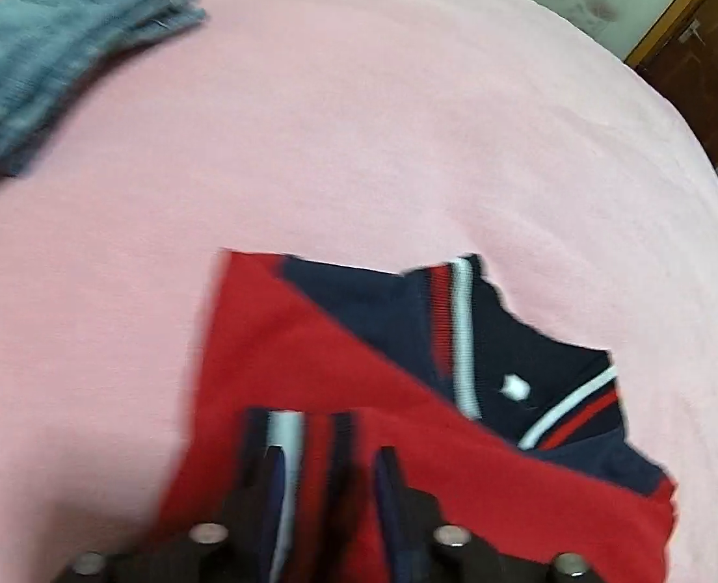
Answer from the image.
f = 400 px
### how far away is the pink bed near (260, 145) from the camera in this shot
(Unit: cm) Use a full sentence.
Along the camera's viewing axis, the pink bed near (260, 145) is 22.5 centimetres out.

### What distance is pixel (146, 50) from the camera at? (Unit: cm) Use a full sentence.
Measured from the camera, pixel (146, 50) is 25.3 centimetres away.

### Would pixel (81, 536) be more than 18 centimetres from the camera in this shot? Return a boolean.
false

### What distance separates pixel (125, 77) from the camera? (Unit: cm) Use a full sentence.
In this image, the depth of pixel (125, 77) is roughly 23.1 centimetres.

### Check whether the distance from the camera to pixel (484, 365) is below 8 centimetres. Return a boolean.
false

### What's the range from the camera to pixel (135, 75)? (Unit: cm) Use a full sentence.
Pixel (135, 75) sits 23.4 centimetres from the camera.

